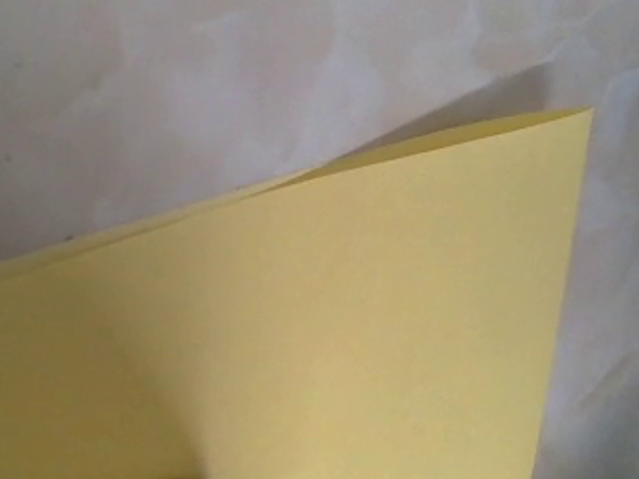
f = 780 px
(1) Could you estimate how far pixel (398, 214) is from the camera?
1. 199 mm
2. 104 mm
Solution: 2
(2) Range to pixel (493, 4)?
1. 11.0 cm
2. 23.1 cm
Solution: 1
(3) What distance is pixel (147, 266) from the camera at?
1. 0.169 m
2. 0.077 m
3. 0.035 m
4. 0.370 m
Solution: 2
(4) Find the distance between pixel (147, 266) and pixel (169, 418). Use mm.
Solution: 19 mm
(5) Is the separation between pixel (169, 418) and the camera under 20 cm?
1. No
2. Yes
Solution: 2
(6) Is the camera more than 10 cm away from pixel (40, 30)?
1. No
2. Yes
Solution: 1
